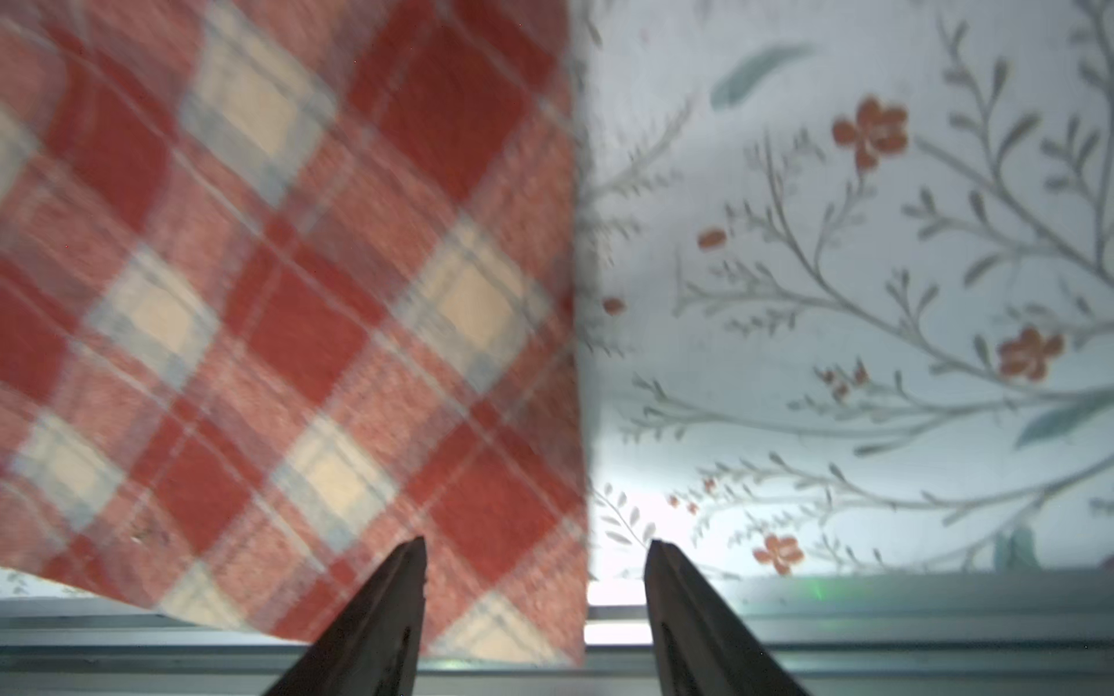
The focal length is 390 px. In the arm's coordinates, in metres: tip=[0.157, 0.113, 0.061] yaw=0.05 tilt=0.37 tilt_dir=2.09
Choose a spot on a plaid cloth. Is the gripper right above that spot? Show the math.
Plaid cloth: at (288, 375)
Spot straight below the gripper: (572, 467)
Offset right in the picture: about -0.116 m
Offset up in the picture: about 0.030 m
Picture right, in the arm's axes = (cos(yaw), sin(yaw)) = (cos(0.05), sin(0.05)) = (0.999, 0.050)
Picture up, in the arm's axes = (-sin(yaw), cos(yaw)) = (-0.050, 0.999)
Move = offset right * picture right + offset up * picture up = -0.116 * (0.999, 0.050) + 0.030 * (-0.050, 0.999) = (-0.117, 0.024) m
New position = tip + move = (0.157, 0.113) + (-0.117, 0.024) = (0.040, 0.137) m
Distance to move = sqrt((-0.117)^2 + 0.024^2) = 0.119 m
Lined up (within 0.02 m)? 0.119 >= 0.02, so no
